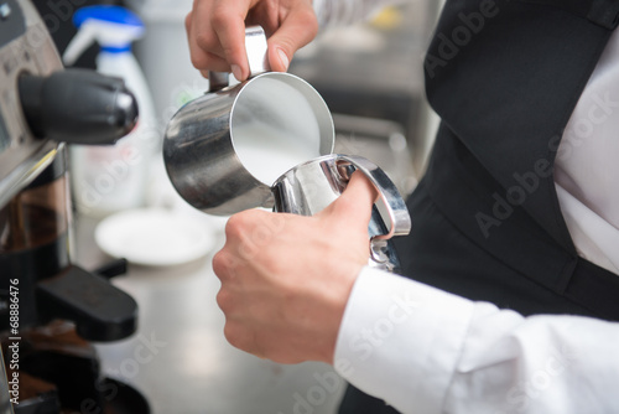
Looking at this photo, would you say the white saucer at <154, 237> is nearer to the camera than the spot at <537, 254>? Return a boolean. False
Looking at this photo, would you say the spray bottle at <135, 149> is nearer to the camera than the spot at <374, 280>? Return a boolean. False
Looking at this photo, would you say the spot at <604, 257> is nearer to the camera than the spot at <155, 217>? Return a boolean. True
